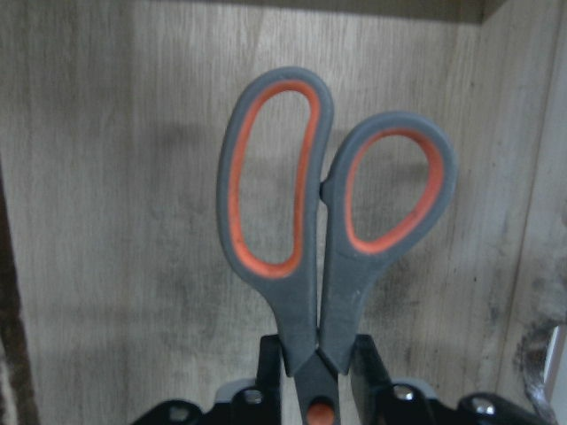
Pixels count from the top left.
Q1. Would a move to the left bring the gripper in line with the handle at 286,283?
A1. Yes

